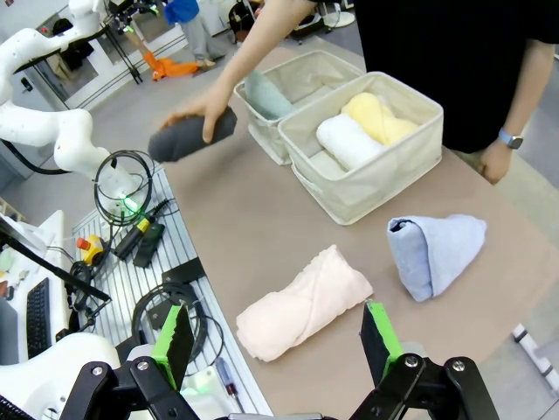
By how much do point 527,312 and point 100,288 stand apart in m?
1.141

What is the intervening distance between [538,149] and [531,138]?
99 mm

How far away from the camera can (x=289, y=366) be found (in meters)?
0.499

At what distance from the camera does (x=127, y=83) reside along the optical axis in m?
3.815

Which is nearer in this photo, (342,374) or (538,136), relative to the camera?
(342,374)

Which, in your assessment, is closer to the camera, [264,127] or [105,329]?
[264,127]

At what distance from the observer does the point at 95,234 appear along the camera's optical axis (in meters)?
1.054

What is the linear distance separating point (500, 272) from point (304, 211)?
0.411m

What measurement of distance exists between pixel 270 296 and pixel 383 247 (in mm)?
232

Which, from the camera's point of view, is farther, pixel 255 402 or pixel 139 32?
pixel 139 32

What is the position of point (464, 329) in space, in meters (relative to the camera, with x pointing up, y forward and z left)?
(-0.187, 0.439, -0.304)

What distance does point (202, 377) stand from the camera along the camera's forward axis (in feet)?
2.156

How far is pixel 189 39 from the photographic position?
2.972m

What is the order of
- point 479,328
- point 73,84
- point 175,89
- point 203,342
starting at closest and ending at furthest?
point 479,328 → point 203,342 → point 175,89 → point 73,84

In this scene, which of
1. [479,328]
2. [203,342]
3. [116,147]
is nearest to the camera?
[479,328]

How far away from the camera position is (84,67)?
10.910 ft

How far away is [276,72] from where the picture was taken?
79.7 cm

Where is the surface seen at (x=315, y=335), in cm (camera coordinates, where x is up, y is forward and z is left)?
(-20.4, 51.5, -6.1)

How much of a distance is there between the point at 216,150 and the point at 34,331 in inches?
34.71

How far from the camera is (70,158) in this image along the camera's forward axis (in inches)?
30.18

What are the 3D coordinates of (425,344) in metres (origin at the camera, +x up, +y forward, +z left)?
(-0.208, 0.449, -0.237)

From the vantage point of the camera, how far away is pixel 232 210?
0.725 meters

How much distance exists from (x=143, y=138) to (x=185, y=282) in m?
2.375
